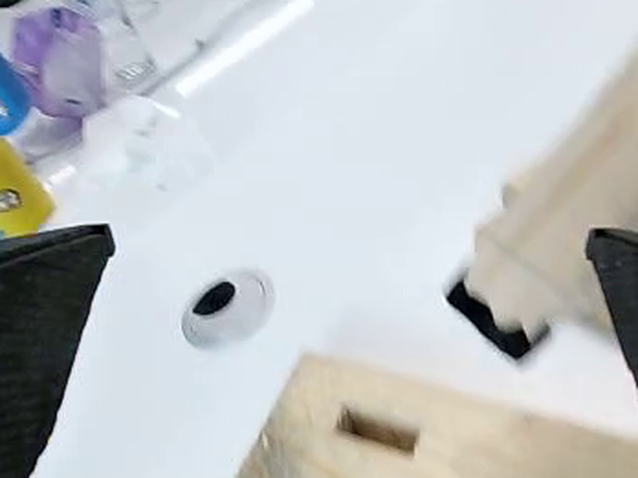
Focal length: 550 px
farthest of the spot at pixel 197,233 and the spot at pixel 44,249:
the spot at pixel 197,233
nearest to cam (the spot at pixel 88,158|the spot at pixel 30,301):
the spot at pixel 30,301
distance from camera to the spot at pixel 303,438:
23.8 cm
point-to-point distance the spot at pixel 235,35–the spot at pixel 197,233:
36.7 cm
